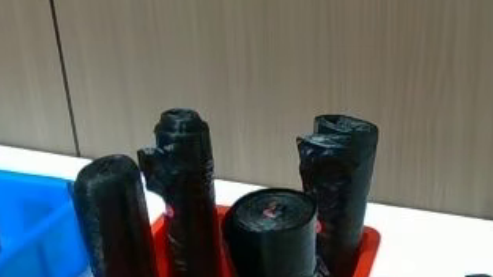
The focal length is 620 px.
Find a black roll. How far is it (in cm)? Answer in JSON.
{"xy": [107, 192], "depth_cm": 35.9}
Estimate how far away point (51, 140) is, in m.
0.77
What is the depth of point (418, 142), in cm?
62.5
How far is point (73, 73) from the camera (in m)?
0.73
